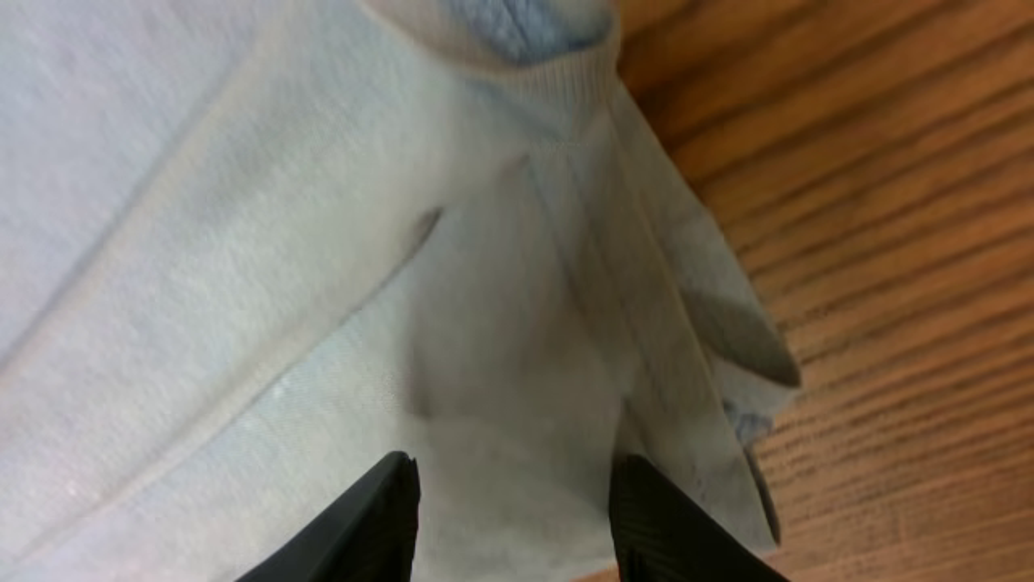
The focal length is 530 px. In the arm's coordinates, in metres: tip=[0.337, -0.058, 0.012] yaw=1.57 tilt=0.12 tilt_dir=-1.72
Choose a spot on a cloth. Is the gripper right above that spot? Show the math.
Cloth: pixel (364, 251)
Going straight down, the gripper lands at: (521, 421)
Gap right in the image ≈ -0.031 m
Gap up in the image ≈ 0.036 m
Image right, in the arm's axes = (cos(yaw), sin(yaw)) = (cos(1.57), sin(1.57)) = (0.001, 1.000)
Image up, in the arm's axes = (-sin(yaw), cos(yaw)) = (-1.000, 0.001)
Move = gap right * image right + gap up * image up = -0.031 * (0.001, 1.000) + 0.036 * (-1.000, 0.001) = (-0.036, -0.031) m
New position = tip + move = (0.337, -0.058) + (-0.036, -0.031) = (0.301, -0.089) m
Length of the move = sqrt((-0.036)^2 + (-0.031)^2) = 0.048 m
Lined up (within 0.02 m)? 0.048 >= 0.02, so no
